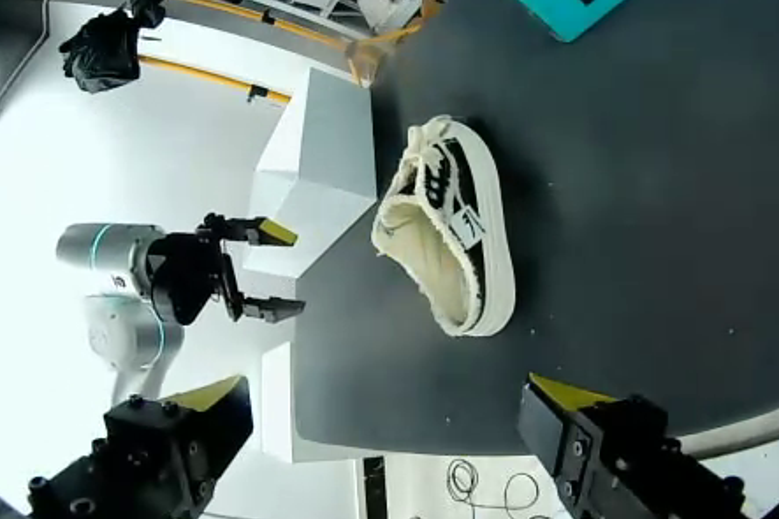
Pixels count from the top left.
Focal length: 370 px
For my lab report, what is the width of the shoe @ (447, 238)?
13.4 cm

